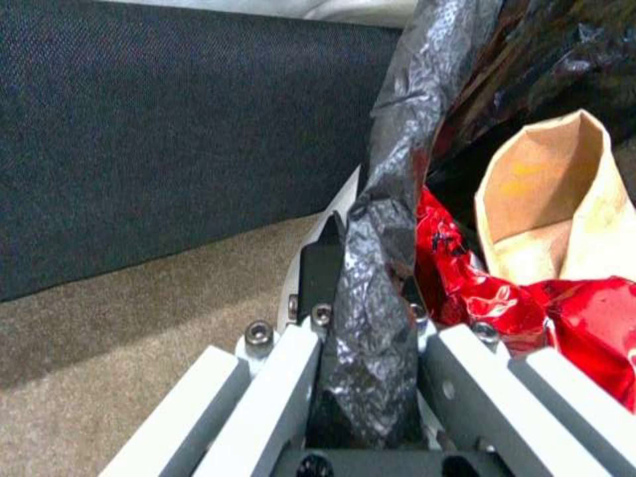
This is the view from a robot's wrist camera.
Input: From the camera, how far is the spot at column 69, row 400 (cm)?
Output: Close to 33.1 centimeters.
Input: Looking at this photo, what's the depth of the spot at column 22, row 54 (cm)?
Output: It's roughly 10.7 centimeters from the lens.
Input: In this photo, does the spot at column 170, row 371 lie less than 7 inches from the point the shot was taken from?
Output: nope
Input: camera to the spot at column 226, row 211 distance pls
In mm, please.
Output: About 221 millimeters.
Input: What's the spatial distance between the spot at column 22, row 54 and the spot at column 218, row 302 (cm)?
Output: Just about 34.0 centimeters.
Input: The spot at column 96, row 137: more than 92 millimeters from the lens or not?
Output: yep
